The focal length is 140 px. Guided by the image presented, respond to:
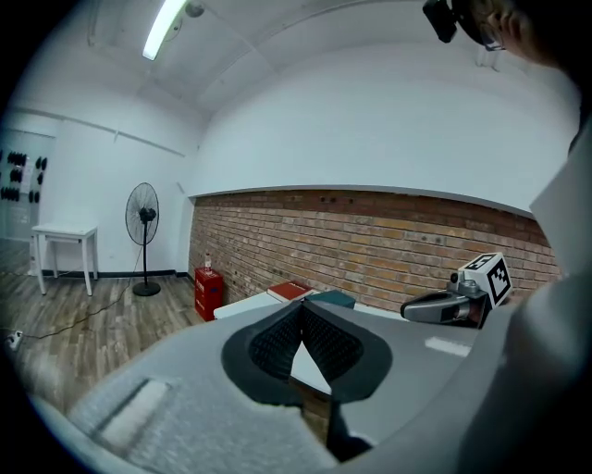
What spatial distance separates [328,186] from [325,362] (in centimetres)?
84.5

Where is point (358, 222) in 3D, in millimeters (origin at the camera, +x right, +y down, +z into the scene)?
(371, -73, 814)

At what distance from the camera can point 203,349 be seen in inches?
1.61

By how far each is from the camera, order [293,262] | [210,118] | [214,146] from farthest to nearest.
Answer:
[210,118]
[214,146]
[293,262]

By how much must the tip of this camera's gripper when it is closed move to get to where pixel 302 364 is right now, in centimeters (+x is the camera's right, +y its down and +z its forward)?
(0.4, 33.1, 21.5)

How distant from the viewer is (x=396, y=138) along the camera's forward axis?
22.99 inches

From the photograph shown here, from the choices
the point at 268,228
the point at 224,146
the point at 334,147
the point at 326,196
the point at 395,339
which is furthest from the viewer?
the point at 224,146

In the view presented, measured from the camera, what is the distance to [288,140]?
37.79 inches

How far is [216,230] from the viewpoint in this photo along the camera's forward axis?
1.63 meters

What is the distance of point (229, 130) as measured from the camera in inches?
58.78

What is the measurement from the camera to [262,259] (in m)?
1.18

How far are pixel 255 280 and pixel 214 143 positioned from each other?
205.9 centimetres

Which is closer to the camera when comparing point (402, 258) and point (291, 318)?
point (291, 318)

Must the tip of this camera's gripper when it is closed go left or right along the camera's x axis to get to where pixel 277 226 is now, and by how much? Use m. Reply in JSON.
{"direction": "left", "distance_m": 0.170}

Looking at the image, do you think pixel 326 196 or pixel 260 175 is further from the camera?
pixel 260 175

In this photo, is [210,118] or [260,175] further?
[210,118]

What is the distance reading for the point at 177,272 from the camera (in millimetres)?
2037

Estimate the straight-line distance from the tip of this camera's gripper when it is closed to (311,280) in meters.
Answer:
0.87

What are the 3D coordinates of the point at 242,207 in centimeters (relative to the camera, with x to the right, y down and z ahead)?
(-57.3, -27.7, 138.1)

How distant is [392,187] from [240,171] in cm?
125.4

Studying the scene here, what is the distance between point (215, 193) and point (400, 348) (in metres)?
1.84

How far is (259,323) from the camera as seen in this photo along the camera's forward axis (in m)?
0.07

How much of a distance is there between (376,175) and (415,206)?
0.30 metres

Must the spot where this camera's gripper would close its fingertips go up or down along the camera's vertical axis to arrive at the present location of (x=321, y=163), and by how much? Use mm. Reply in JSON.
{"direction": "up", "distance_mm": 496}

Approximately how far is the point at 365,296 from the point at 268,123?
1.62m

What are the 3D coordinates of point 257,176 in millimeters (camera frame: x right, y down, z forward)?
(-336, -486, 1092)

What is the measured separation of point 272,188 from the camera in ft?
3.44
